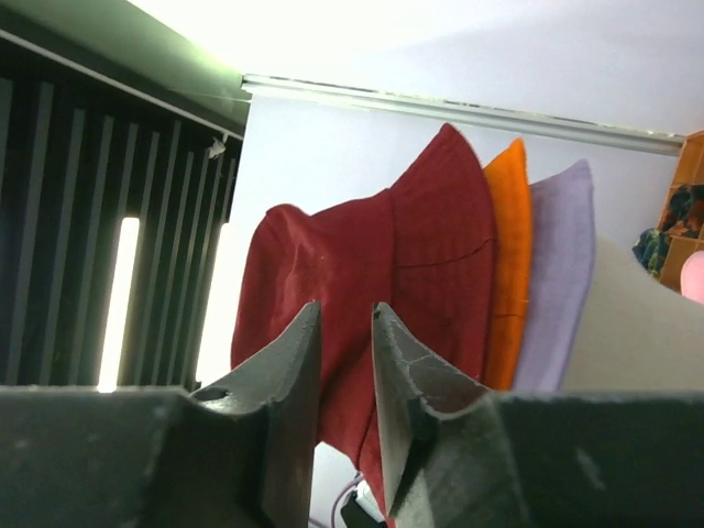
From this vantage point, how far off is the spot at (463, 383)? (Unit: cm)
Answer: ~8.0cm
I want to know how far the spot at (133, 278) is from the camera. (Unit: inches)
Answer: ~89.8in
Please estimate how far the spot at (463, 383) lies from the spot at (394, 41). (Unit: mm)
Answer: ~593mm
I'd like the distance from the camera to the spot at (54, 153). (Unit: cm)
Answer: ~173.7cm
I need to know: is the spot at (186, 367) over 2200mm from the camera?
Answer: Yes
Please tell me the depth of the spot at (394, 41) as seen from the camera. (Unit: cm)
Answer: ~57.5cm
